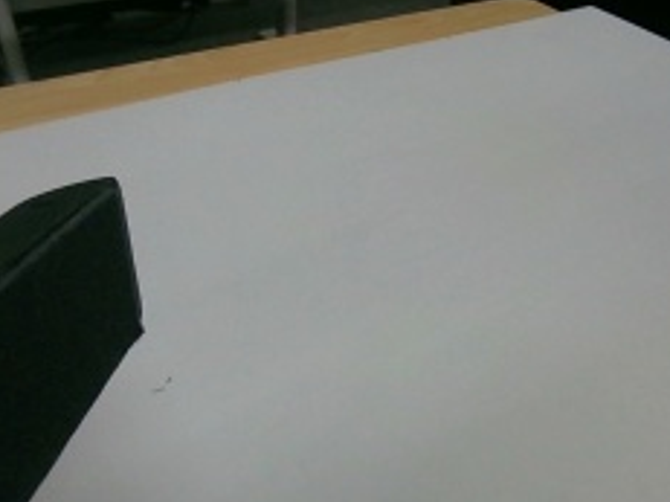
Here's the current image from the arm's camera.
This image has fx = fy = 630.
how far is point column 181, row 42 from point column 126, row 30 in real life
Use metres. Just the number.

0.215

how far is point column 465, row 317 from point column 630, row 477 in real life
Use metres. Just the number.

0.099

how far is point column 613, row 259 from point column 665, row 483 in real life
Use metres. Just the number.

0.135

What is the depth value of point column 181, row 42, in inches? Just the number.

81.8

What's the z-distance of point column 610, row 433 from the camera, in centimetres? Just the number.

25.2

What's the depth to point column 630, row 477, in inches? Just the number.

9.3

